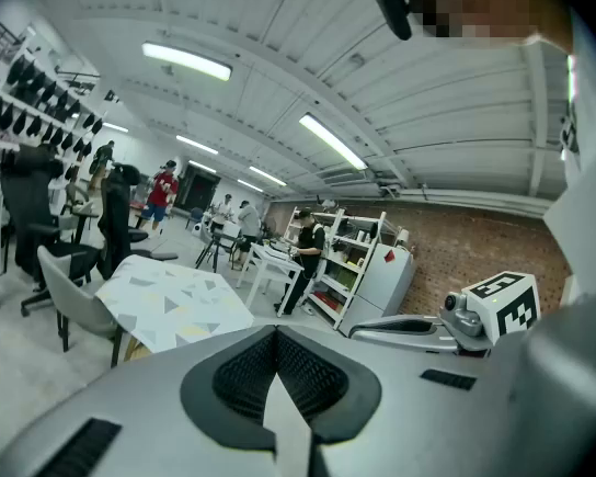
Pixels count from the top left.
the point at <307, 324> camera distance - 230 cm
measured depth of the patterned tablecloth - 51 cm
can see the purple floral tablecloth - no
